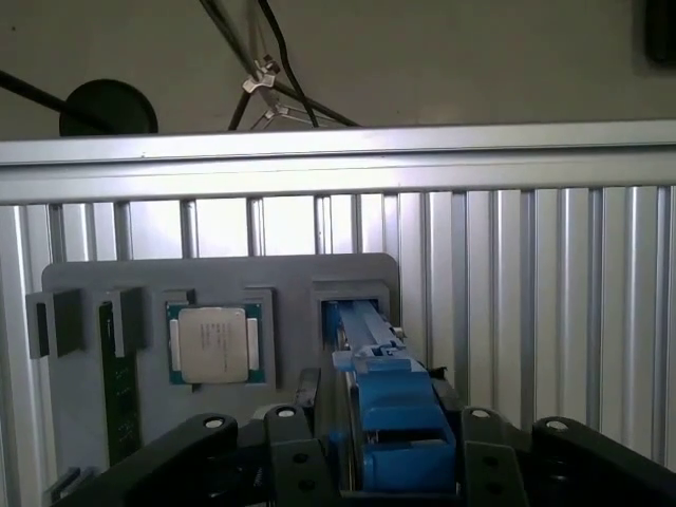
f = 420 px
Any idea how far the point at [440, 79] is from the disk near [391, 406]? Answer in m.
roughly 1.106 m

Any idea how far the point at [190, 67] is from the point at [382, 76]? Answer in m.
roughly 0.495 m

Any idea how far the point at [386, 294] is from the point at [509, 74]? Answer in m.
roughly 1.054 m

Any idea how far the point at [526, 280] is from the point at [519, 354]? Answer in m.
roughly 0.046 m

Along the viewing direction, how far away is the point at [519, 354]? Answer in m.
Around 0.255 m.

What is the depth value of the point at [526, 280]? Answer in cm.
Close to 25.6 cm.

